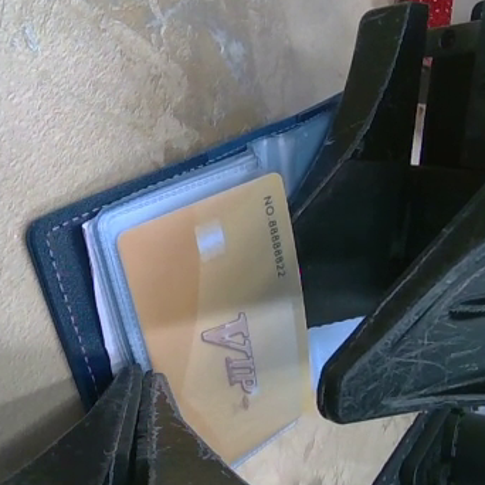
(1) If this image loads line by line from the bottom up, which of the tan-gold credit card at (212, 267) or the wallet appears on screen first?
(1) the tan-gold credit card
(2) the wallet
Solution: 1
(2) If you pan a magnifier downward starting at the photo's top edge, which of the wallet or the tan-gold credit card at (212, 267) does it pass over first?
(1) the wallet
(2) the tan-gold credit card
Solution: 1
